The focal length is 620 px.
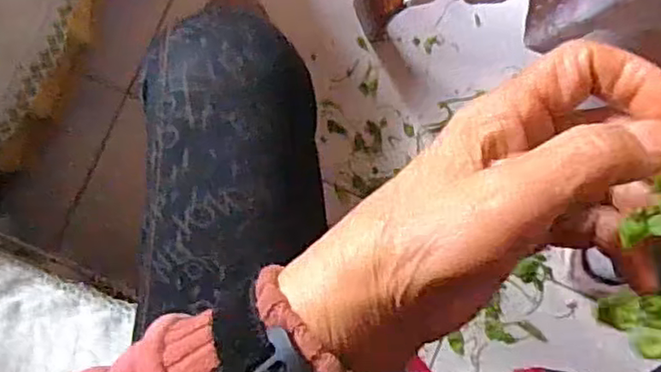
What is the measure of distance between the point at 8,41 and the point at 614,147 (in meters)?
0.50

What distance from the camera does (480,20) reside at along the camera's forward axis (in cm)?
83.5

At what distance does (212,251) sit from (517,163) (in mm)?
216

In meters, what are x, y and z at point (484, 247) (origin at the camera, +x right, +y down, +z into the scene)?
(0.044, 0.018, 0.198)

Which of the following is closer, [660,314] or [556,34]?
[660,314]

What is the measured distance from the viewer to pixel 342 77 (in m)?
0.82

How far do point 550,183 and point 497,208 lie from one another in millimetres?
16

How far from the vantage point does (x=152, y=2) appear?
78.6 cm

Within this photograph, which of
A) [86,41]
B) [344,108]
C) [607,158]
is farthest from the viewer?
[344,108]

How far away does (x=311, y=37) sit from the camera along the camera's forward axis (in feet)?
2.72

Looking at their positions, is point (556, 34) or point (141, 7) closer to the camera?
point (556, 34)

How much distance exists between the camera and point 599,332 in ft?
2.67

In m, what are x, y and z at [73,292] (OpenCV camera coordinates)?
(-0.231, 0.096, 0.537)

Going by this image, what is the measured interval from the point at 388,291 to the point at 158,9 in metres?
0.70

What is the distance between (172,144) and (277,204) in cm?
7.5

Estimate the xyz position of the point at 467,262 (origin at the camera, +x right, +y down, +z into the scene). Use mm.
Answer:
(39, 22, 199)

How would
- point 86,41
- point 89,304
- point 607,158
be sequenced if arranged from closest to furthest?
point 607,158, point 89,304, point 86,41

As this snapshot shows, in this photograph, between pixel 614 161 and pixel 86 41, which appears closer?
pixel 614 161

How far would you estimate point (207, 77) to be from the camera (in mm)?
381

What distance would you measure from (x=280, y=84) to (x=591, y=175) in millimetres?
249

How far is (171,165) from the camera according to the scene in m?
0.38

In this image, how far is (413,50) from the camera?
0.84m

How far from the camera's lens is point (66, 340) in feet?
1.60
